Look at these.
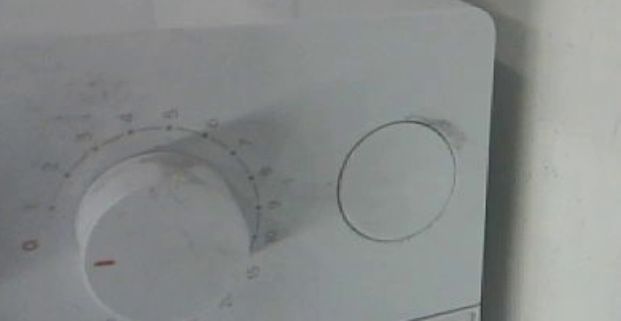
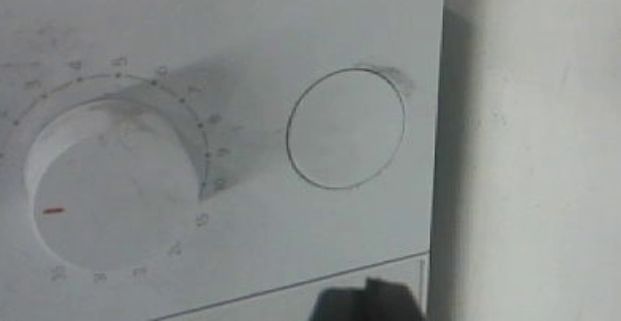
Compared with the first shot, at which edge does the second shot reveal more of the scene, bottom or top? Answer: bottom
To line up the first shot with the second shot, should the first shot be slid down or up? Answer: up
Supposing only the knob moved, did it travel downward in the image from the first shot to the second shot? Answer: no
